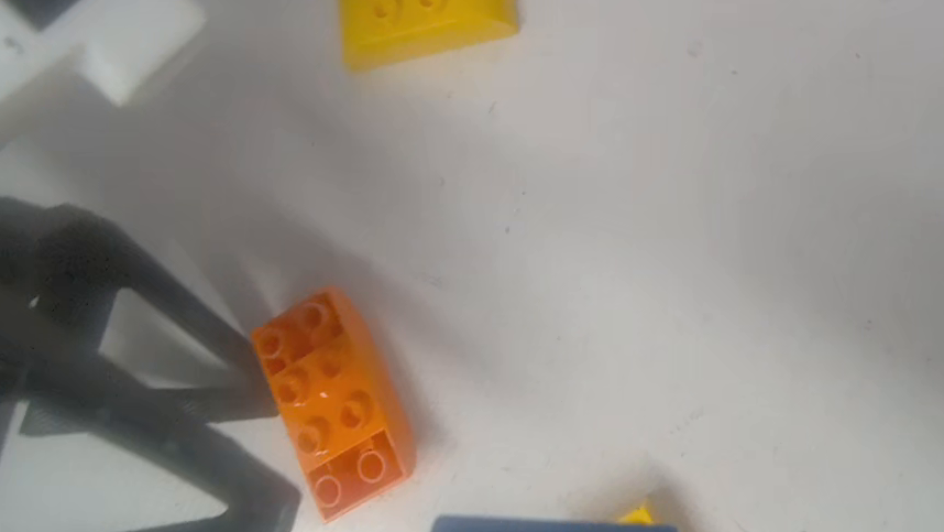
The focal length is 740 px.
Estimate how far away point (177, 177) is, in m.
0.27
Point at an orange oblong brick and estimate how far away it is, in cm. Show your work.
Position in the image: (332, 405)
Edge pixels: (283, 422), (391, 377)
Apparent span = √((391 − 283)² + (422 − 377)²) = 117 px
True span ≈ 3.6 cm
Depth = focal length × true span / apparent span = 740 × 3.6 / 117 = 22.8 cm
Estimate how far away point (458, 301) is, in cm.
24.0
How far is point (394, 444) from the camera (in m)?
0.23
